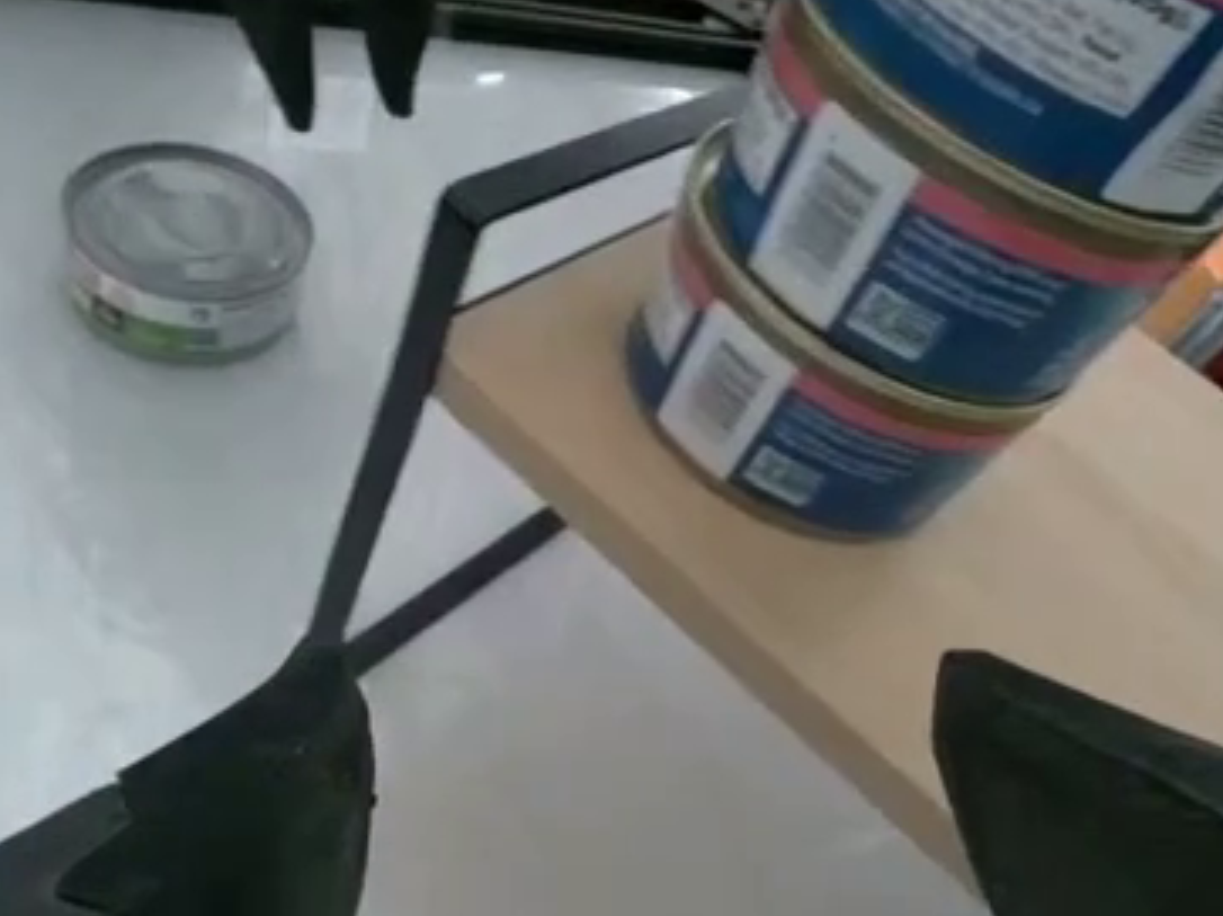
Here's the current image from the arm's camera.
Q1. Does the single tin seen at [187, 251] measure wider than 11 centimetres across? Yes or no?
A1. No

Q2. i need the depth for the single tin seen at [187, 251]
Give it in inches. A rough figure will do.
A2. 16

